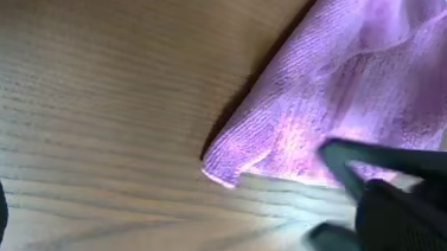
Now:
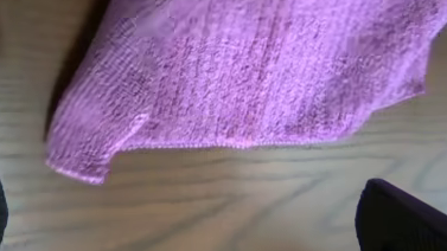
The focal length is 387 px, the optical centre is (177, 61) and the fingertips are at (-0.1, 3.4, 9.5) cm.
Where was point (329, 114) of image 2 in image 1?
[367, 168]
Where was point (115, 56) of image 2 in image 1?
[261, 114]
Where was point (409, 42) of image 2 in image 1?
[428, 126]
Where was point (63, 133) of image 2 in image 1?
[218, 154]
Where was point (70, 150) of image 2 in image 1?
[220, 165]
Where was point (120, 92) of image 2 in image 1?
[260, 135]
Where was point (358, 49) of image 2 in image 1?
[391, 126]
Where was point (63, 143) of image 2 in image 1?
[216, 160]
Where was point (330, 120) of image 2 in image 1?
[366, 174]
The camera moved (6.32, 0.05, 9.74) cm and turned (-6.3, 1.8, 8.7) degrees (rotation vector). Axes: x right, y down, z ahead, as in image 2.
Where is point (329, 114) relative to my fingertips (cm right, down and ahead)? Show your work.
Match in image 1: (367, 168)
Lens distortion: small, but the parallax is too slight for a reliable depth
Depth ≈ 22.4 cm
Right of the camera = (x - centre x) · depth / focal length = (329 - 177) · 22.4 / 387 = 8.8 cm
Down from the camera = (y - centre y) · depth / focal length = (114 - 61) · 22.4 / 387 = 3.1 cm
From the fingertips = (right, down, depth) - fingertips = (8.8, 3.1, 22.4) - (-0.1, 3.4, 9.5) = (8.9, -0.3, 12.9) cm
Would the fingertips close on that exact spot? no
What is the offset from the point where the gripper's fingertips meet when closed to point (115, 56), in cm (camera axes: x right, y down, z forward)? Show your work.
Match in image 1: (261, 114)
Lens distortion: small
Corrected for the turn = (261, 114) rotated by (6.3, -1.8, -8.7) degrees = (252, 59)
Parallax in x = 252 - 115 = 137 px
Pixels from centre = 252 - 177 = 75 px
Depth = (focal length · move right - pixels from centre · move ahead) / parallax = (387 · 6.32 - 75 · 9.74) / 137 = (2445.84 - 730.5) / 137 = 1715.34 / 137 = 12.5 cm
Right of the camera = (x - centre x) · depth / focal length = (115 - 177) · 12.5 / 387 = -2.0 cm
Down from the camera = (y - centre y) · depth / focal length = (56 - 61) · 12.5 / 387 = -0.2 cm
From the fingertips = (right, down, depth) - fingertips = (-2.0, -0.2, 12.5) - (-0.1, 3.4, 9.5) = (-1.9, -3.6, 3.0) cm
Would the fingertips close on that exact spot? no
